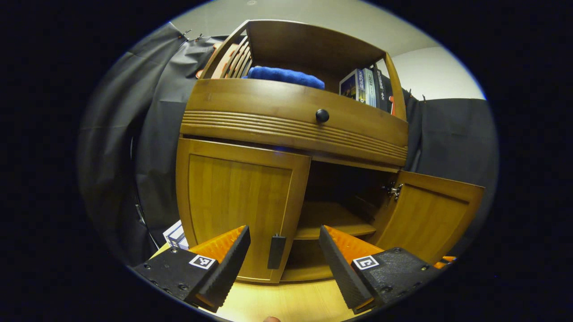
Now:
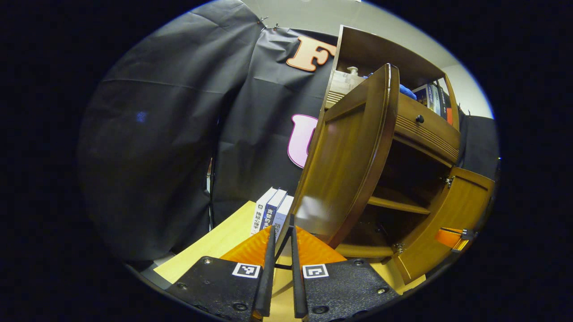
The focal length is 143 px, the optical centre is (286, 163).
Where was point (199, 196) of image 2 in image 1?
[137, 225]
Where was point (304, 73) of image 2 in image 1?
hidden
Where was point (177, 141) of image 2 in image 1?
[100, 180]
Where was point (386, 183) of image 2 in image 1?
[319, 195]
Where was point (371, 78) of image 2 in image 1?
moved
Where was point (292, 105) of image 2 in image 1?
hidden
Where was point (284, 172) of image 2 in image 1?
hidden
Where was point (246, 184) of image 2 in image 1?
[170, 212]
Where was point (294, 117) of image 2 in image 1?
hidden
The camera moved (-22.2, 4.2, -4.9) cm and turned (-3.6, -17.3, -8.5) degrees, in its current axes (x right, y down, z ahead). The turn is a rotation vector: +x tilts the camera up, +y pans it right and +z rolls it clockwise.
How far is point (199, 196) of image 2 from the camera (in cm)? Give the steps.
Match in image 1: (137, 225)
Lens distortion: too large to triangulate
Depth by eye ≈ 58.6 cm
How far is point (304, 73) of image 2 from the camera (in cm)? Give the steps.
Match in image 1: hidden, so can't triangulate
Depth by eye ≈ 61.8 cm
